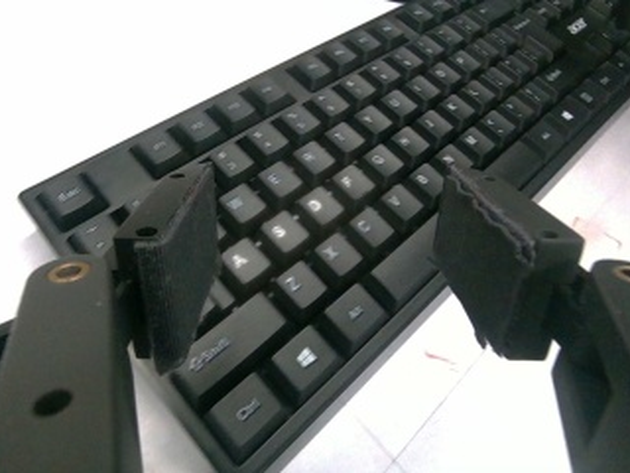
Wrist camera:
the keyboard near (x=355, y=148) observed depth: 18.4 cm.
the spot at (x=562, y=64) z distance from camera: 24.7 cm.
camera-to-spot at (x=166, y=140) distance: 16.8 cm.
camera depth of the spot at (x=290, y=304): 14.6 cm.
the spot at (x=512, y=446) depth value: 15.2 cm.
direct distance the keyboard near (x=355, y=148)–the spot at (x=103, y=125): 11.5 cm.
